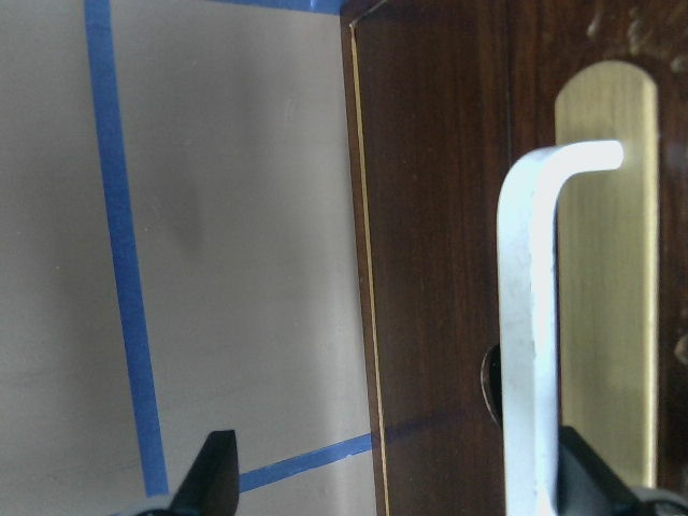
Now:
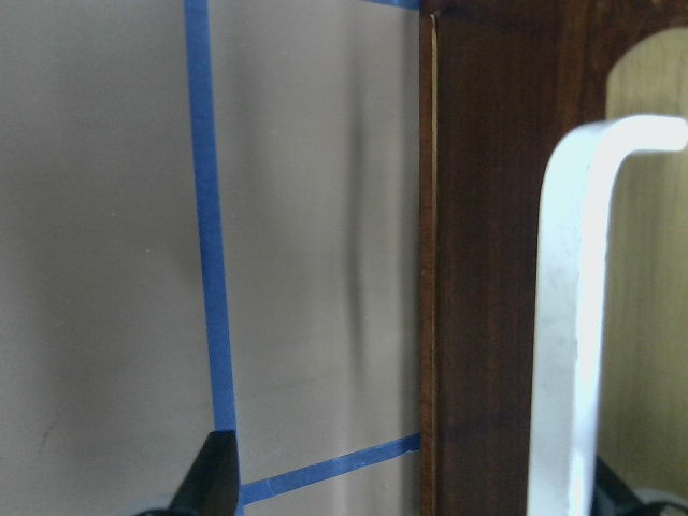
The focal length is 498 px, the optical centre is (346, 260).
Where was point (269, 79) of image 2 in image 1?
[180, 91]
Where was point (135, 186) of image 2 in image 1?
[42, 204]
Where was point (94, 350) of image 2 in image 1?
[6, 369]
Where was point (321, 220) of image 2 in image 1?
[243, 230]
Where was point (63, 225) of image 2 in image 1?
out of view
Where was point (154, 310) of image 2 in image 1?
[67, 326]
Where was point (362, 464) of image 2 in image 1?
[299, 472]
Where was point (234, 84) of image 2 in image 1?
[143, 98]
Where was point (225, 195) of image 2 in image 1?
[137, 209]
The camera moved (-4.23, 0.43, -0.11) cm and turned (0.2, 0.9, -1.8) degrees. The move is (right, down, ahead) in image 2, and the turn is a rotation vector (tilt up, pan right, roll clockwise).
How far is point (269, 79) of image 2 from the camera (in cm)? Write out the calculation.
In image 1: (180, 91)
Lens distortion: small
Corrected for the turn = (180, 91) rotated by (-0.2, -0.9, 1.8) degrees = (177, 87)
Disparity in x = 177 - 269 = -92 px
Pixels from centre = 177 - 346 = -169 px
Depth = (focal length * move right - pixels from centre * move ahead) / disparity = (498 * (-4.23) - (-169) * (-0.11)) / (-92) = (-2106.54 - 18.59) / (-92) = -2125.13 / (-92) = 23.1 cm
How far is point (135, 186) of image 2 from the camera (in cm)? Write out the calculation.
In image 1: (42, 204)
Lens distortion: small
Corrected for the turn = (42, 204) rotated by (-0.2, -0.9, 1.8) degrees = (33, 195)
Disparity in x = 33 - 135 = -102 px
Pixels from centre = 33 - 346 = -313 px
Depth = (focal length * move right - pixels from centre * move ahead) / disparity = (498 * (-4.23) - (-313) * (-0.11)) / (-102) = (-2106.54 - 34.43) / (-102) = -2140.97 / (-102) = 21.0 cm
